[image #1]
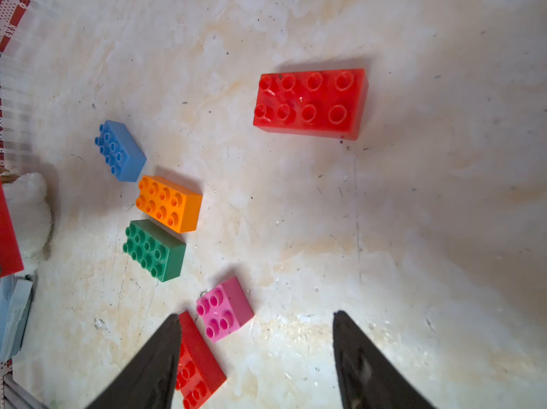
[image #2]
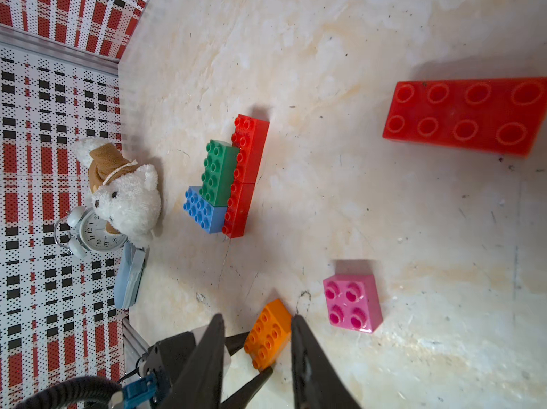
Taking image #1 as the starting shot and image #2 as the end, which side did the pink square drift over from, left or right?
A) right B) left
B
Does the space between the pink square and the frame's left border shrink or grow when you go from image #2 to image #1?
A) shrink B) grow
A
